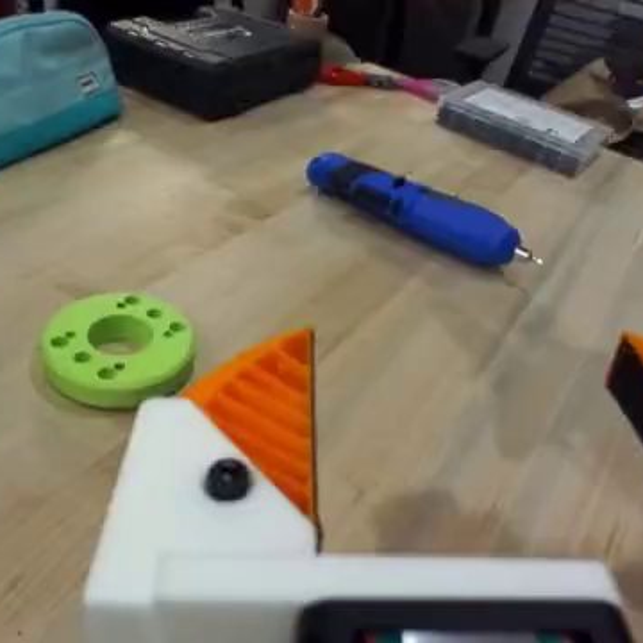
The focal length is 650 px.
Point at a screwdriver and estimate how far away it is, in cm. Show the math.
Position in the image: (418, 208)
Edge pixels: (408, 234), (428, 188)
Apparent span = √((428 − 408)² + (234 − 188)²) = 50 px
Physical span ≈ 4.3 cm
Depth = focal length × physical span / apparent span = 650 × 4.3 / 50 = 55.9 cm
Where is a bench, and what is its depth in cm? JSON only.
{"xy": [461, 393], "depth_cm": 43.4}
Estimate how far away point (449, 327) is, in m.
0.490
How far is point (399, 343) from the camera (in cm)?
46.4
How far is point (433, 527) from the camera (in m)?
0.344
